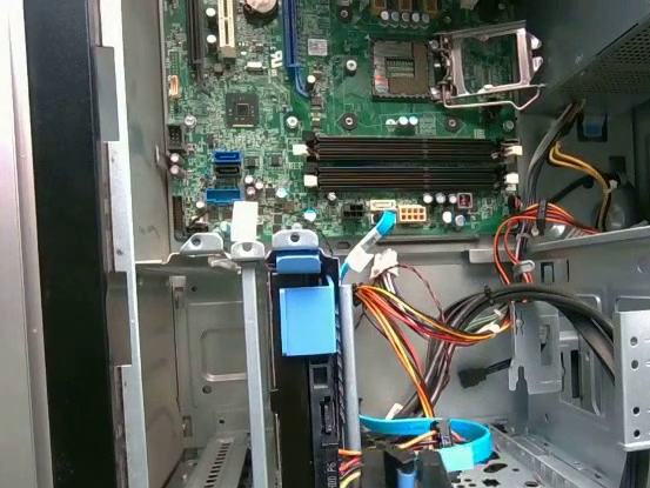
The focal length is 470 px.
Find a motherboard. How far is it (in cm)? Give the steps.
Position in the image: (307, 114)
Edge pixels: (168, 119), (514, 119)
Apparent span = 514 - 168 = 346 px
Actual span: about 23.9 cm
Depth = focal length * actual span / apparent span = 470 * 23.9 / 346 = 32.5 cm
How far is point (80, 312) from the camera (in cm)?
14.8
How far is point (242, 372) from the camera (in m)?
0.322
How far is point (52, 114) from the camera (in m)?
0.147
